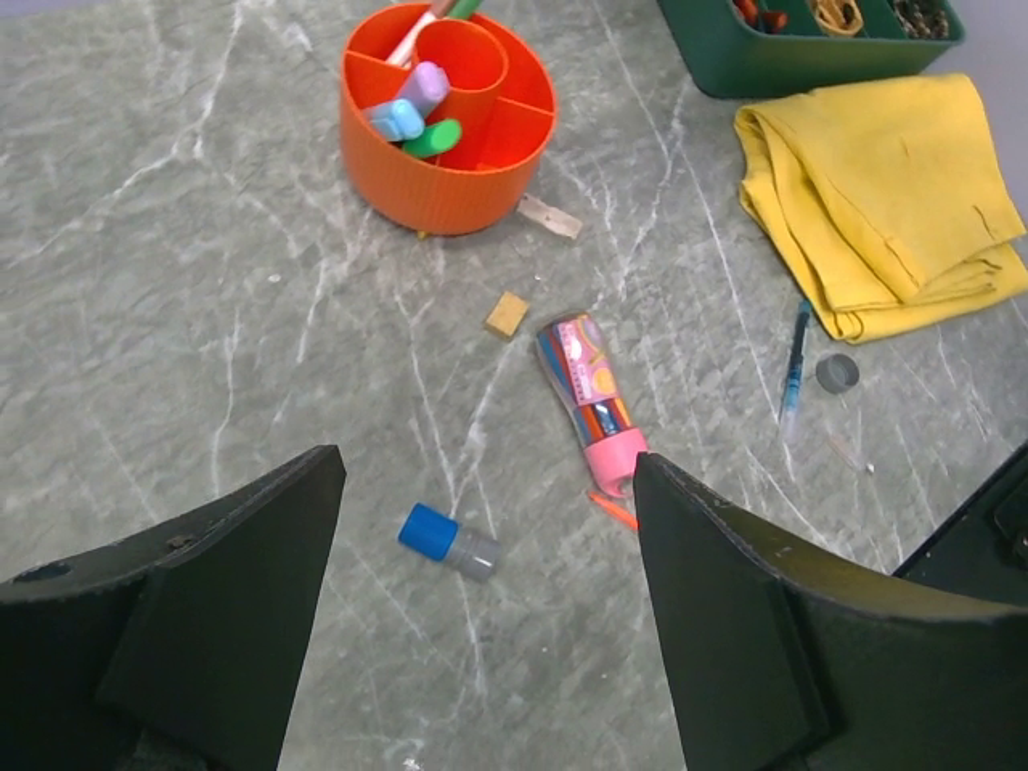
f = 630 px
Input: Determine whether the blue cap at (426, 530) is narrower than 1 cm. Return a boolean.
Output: false
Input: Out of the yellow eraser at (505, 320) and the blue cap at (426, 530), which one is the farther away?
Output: yellow eraser
